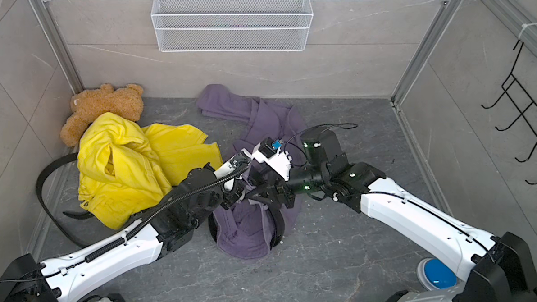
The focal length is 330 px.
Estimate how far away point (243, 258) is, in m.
0.840
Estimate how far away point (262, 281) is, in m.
0.829
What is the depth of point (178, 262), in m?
0.856
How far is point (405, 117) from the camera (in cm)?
124.7
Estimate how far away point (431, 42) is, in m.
1.049
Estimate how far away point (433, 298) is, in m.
0.556
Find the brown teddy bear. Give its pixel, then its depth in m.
(128, 102), 1.088 m
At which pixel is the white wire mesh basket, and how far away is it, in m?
(189, 28), 0.951 m
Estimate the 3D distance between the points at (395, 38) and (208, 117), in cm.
67.4
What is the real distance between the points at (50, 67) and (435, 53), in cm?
124.8
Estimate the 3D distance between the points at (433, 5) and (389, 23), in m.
0.125
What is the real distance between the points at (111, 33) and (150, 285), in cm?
75.1
